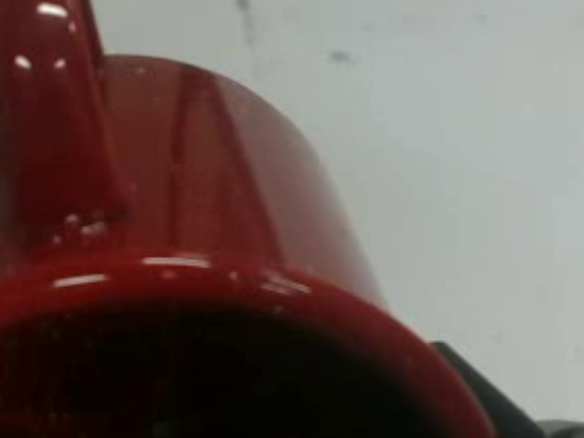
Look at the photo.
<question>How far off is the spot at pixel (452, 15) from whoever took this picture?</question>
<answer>around 555 mm</answer>
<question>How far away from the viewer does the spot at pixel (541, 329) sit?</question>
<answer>around 492 mm</answer>
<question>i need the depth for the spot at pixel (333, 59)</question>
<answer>around 559 mm</answer>
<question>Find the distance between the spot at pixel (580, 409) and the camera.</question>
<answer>around 477 mm</answer>
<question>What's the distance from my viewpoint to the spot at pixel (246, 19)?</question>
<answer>around 576 mm</answer>
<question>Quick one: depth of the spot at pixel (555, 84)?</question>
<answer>around 532 mm</answer>
